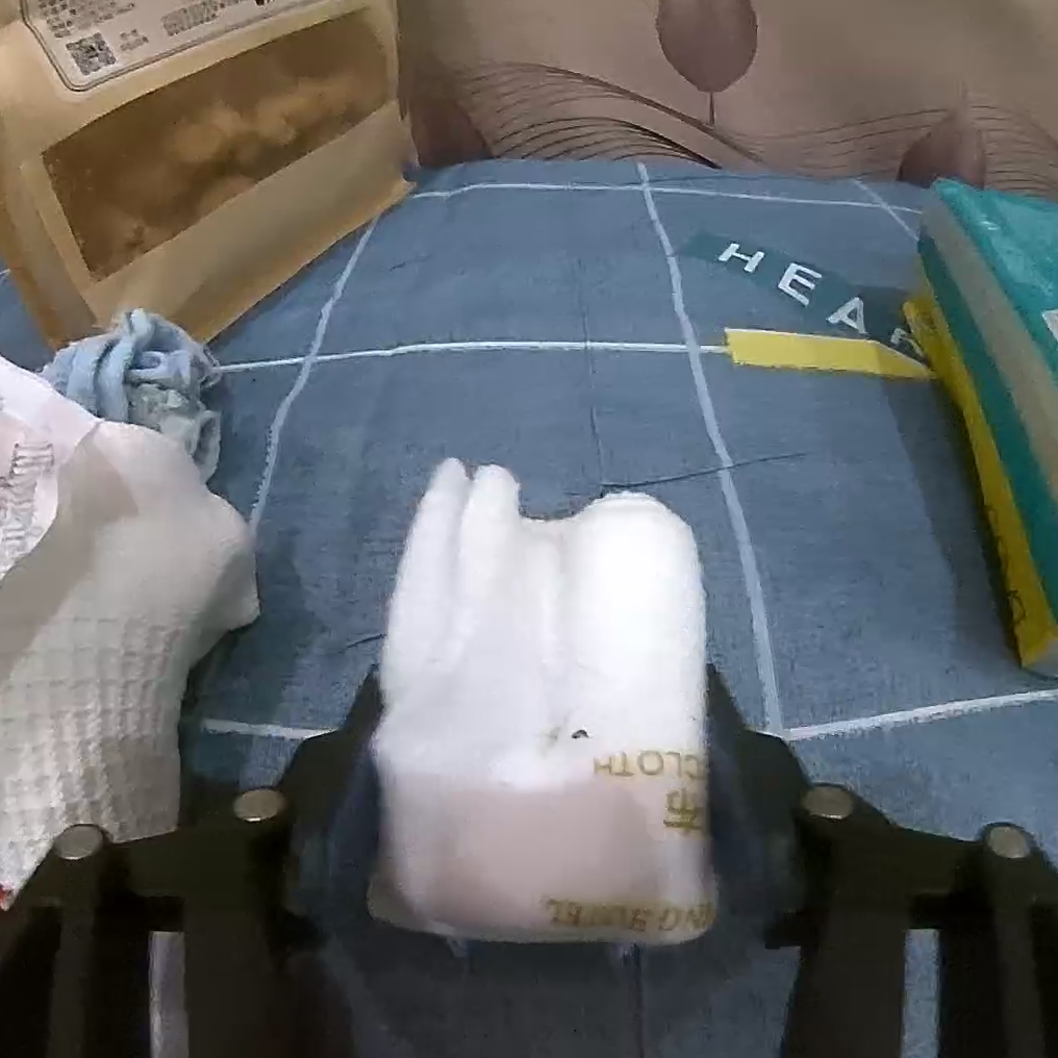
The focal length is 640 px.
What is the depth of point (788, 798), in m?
0.080
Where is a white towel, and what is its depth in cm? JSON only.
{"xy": [537, 745], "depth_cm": 9.5}
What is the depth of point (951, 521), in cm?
15.0
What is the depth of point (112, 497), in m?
0.090
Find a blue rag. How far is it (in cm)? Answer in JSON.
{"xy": [144, 373], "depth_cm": 13.5}
